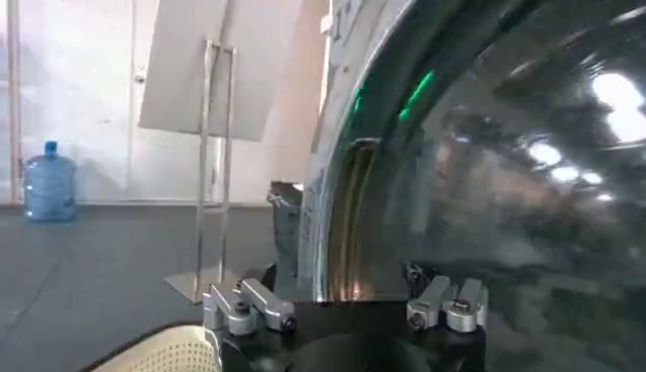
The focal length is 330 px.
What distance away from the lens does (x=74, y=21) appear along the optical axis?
97.15 inches

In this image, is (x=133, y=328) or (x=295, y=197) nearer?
(x=133, y=328)

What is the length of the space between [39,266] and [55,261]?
74mm

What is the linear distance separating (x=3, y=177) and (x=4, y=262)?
137.3 centimetres

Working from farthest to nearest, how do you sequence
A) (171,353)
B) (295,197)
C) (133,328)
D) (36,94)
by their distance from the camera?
(36,94) > (295,197) > (133,328) > (171,353)

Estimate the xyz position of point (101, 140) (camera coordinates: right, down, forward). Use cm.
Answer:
(-176.9, -40.0, 257.3)

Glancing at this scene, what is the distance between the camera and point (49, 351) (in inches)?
34.65

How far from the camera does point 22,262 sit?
56.67 inches

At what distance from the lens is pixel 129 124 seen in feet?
8.65

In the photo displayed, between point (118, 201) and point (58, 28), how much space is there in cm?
135.2

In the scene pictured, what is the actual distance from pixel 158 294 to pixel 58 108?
2.11 meters

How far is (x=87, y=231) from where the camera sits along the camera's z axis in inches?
76.03

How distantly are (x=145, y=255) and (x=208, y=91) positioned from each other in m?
0.88

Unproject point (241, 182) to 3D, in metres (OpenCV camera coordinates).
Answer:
(-0.765, -0.076, 3.020)

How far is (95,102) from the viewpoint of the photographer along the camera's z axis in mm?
2545

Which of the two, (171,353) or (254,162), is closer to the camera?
(171,353)

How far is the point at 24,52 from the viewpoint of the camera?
236.6 cm

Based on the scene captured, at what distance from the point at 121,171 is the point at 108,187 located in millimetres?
161

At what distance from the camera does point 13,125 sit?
93.12 inches

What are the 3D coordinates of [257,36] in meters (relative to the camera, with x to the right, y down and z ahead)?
(-0.304, -0.693, 1.478)

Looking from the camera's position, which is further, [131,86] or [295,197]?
[131,86]

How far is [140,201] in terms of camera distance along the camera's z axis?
2.71 m

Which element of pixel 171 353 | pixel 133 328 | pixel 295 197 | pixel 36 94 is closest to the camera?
pixel 171 353
